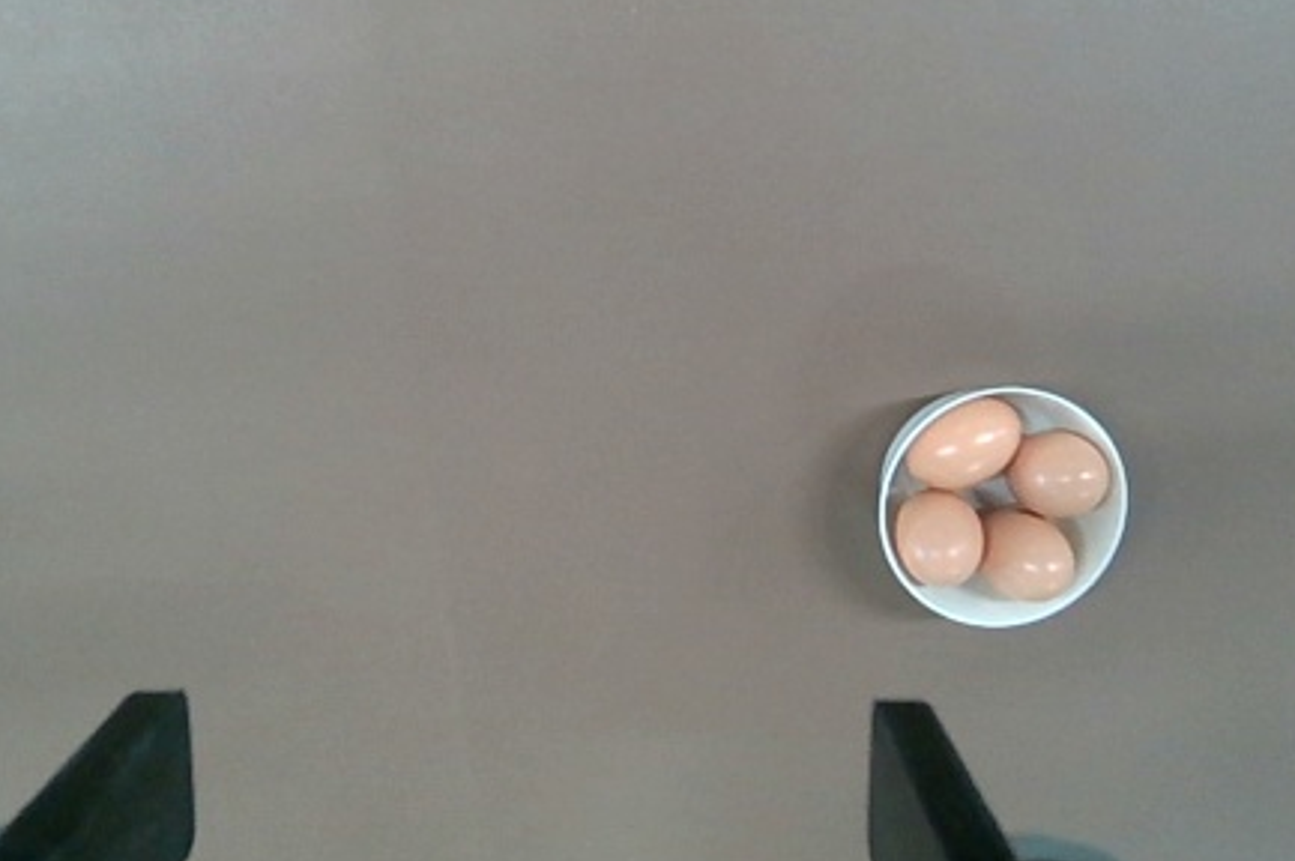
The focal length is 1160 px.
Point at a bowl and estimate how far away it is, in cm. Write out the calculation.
Location: (973, 605)
Edges: (877, 506), (1126, 506)
Apparent span = 1126 - 877 = 249 px
True span ~ 11.7 cm
Distance = focal length * true span / apparent span = 1160 * 11.7 / 249 = 54.5 cm
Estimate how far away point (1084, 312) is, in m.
0.575
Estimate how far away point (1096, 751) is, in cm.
61.0
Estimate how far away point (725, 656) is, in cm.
60.0
